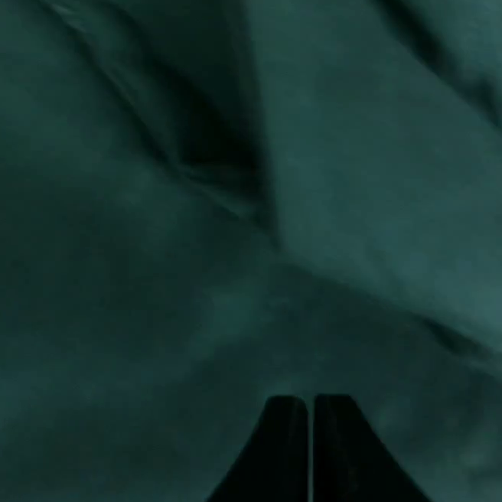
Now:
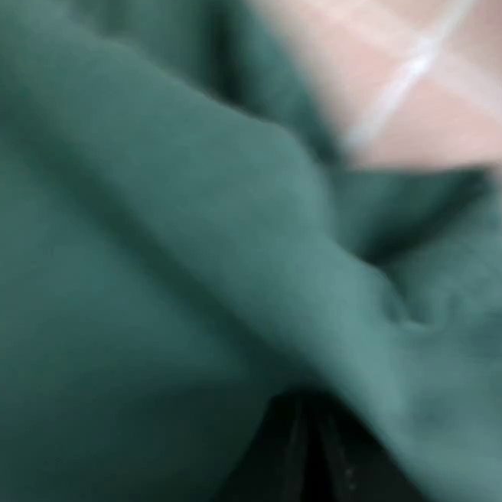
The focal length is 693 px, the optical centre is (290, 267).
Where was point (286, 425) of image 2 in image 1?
on the gripper
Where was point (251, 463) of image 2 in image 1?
on the gripper
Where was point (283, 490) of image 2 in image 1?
on the gripper
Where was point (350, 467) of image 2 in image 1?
on the gripper
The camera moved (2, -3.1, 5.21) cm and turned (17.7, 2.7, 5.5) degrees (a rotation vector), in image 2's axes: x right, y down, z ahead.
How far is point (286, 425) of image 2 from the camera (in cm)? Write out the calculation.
Same point in image 1: it moves with the camera, so can't triangulate
Estimated depth: about 10.2 cm
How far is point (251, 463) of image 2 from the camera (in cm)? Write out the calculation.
Same point in image 1: it moves with the camera, so can't triangulate
Estimated depth: about 9.1 cm
